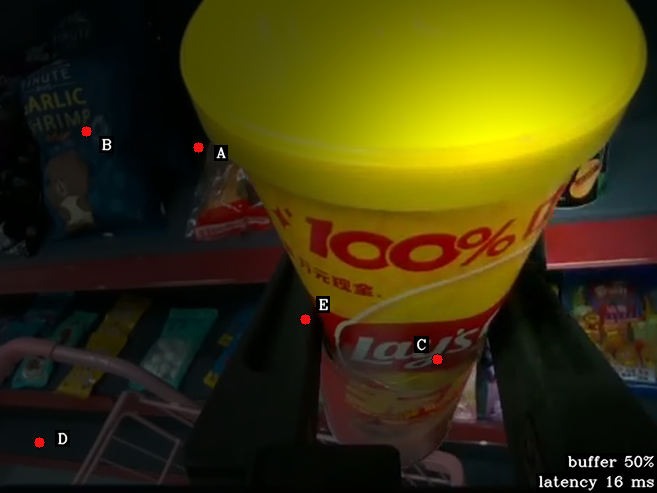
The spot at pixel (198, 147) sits 728 millimetres from the camera.
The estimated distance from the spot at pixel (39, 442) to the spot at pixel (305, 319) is 1837 millimetres.
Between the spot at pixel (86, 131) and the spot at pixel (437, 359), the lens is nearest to the spot at pixel (437, 359).
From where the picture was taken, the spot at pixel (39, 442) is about 1538 millimetres away.
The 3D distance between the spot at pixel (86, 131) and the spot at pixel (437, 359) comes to 682 millimetres.
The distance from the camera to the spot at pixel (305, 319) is 88 millimetres.
